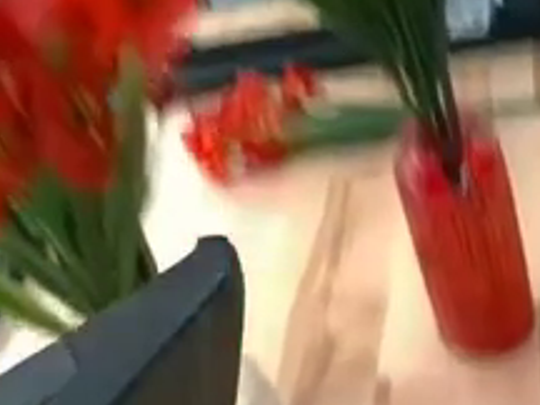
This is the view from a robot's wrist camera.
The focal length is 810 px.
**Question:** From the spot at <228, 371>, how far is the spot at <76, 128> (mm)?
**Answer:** roughly 121 millimetres

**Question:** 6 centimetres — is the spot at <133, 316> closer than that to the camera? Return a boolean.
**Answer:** false

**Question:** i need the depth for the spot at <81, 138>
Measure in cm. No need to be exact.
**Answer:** Looks like 21 centimetres.

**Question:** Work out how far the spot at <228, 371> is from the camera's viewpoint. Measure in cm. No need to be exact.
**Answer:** It's roughly 10 centimetres from the lens.

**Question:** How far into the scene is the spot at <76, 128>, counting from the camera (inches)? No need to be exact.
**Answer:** 8 inches or so.

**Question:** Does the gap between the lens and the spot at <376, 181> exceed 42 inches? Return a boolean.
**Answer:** false

